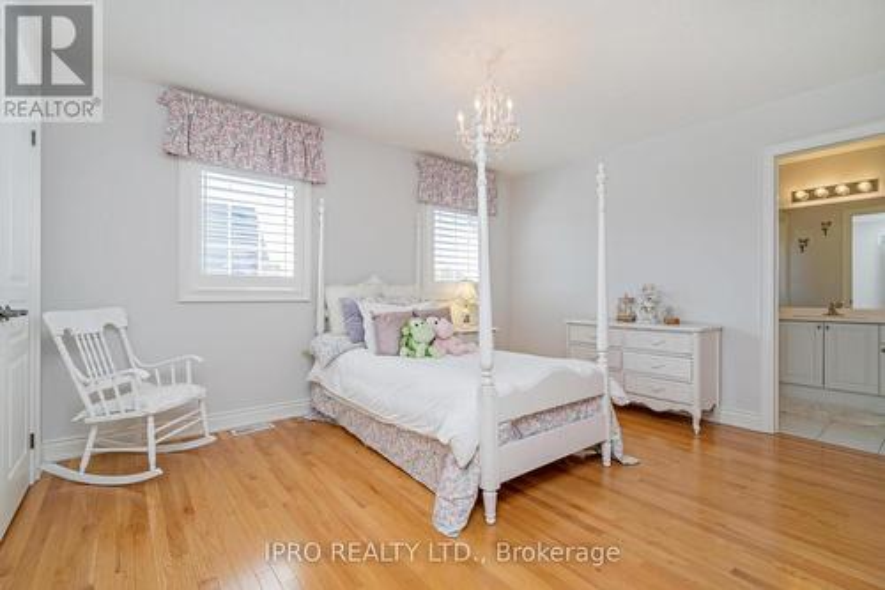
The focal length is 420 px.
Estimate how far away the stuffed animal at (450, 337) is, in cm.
309.2
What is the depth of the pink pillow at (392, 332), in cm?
302.1
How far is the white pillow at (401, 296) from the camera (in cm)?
393.4
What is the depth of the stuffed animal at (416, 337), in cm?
297.5
